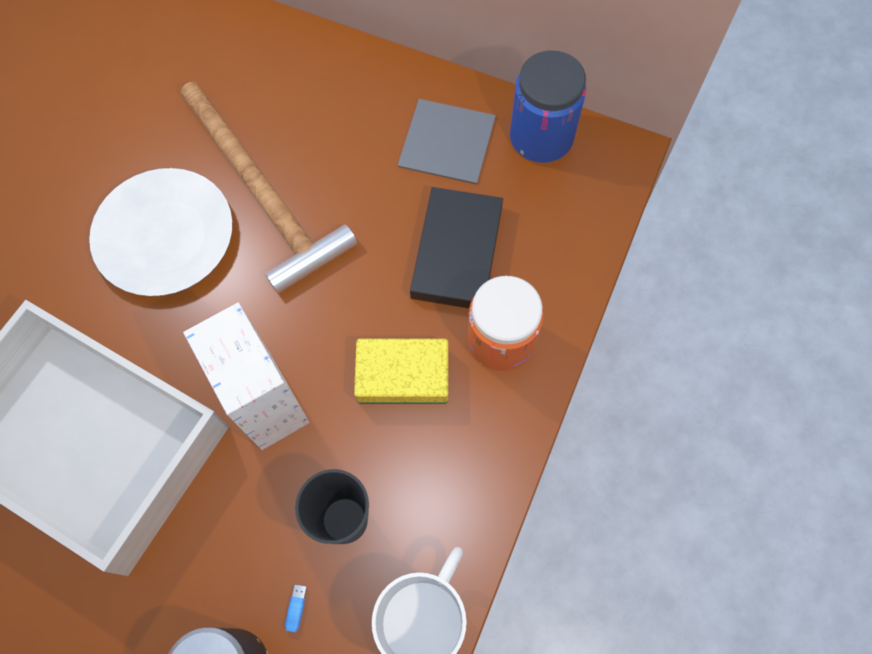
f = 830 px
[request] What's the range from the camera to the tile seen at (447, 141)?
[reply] 1036 mm
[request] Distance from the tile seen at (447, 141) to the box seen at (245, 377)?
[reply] 429 mm
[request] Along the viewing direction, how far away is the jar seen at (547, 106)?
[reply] 919 mm
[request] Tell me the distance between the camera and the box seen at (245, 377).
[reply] 772 mm
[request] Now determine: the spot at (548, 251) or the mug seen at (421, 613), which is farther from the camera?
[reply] the spot at (548, 251)
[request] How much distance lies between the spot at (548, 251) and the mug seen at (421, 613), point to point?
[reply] 434 mm
